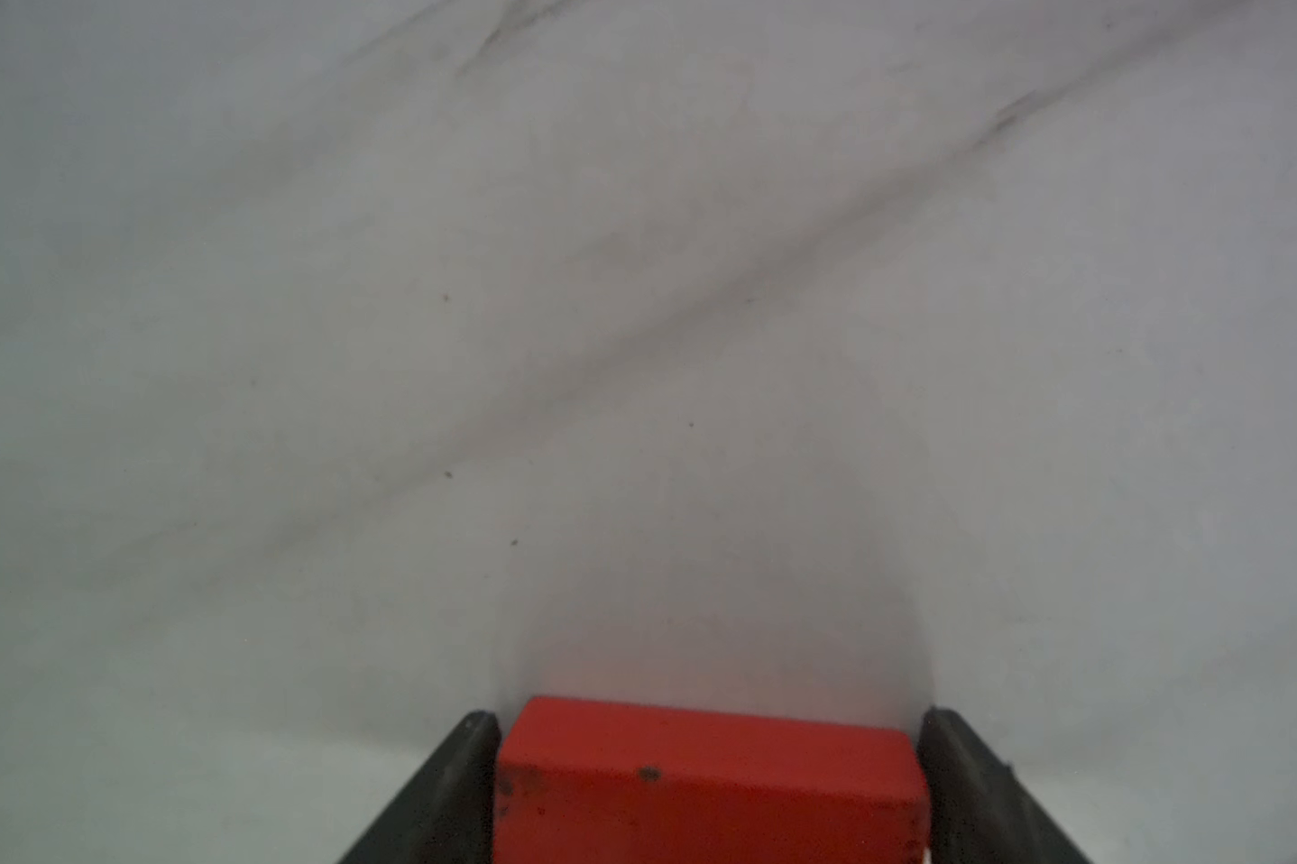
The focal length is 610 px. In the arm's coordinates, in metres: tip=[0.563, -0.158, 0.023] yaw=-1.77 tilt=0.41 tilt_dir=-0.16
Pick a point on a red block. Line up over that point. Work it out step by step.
Red block: pixel (707, 808)
Where the gripper would land: (698, 738)
Offset right in the picture ≈ 0.001 m
Offset up in the picture ≈ 0.001 m
Picture right, in the arm's axes = (cos(yaw), sin(yaw)) = (cos(-1.77), sin(-1.77)) = (-0.198, -0.980)
Picture up, in the arm's axes = (-sin(yaw), cos(yaw)) = (0.980, -0.198)
Move = offset right × picture right + offset up × picture up = 0.001 × (-0.198, -0.980) + 0.001 × (0.980, -0.198) = (0.001, -0.001) m
New position = tip + move = (0.563, -0.158) + (0.001, -0.001) = (0.564, -0.159) m
Distance to move = √(0.001² + (-0.001)²) = 0.001 m
Lined up already (within 0.02 m)? 0.001 < 0.02, so yes
